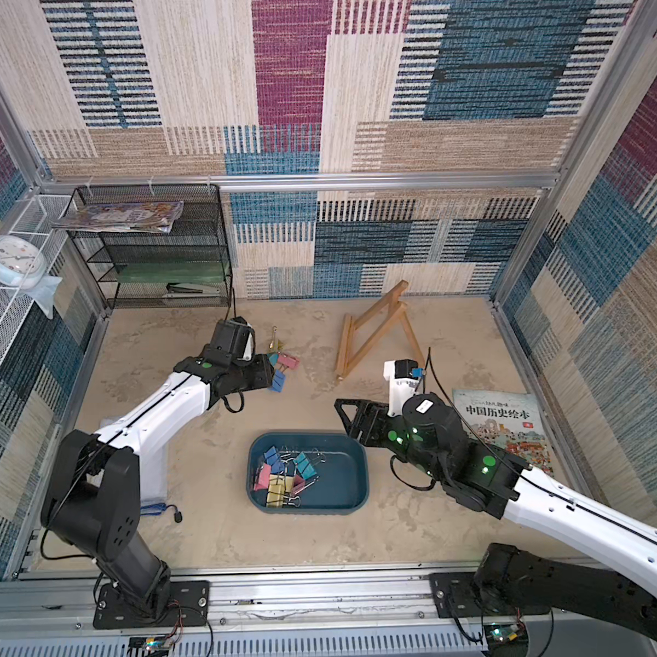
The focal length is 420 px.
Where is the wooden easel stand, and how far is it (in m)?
(344, 363), 1.026 m
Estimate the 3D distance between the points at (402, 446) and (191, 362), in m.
0.345
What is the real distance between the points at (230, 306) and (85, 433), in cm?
66.3
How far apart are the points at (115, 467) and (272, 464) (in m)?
0.493
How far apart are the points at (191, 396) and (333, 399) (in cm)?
50.0
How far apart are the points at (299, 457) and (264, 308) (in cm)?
48.5
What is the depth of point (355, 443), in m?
0.877
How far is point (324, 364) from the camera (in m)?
1.083
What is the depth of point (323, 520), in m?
0.842
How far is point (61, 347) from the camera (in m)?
1.057
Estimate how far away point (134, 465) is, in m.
0.456
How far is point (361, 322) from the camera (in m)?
1.084
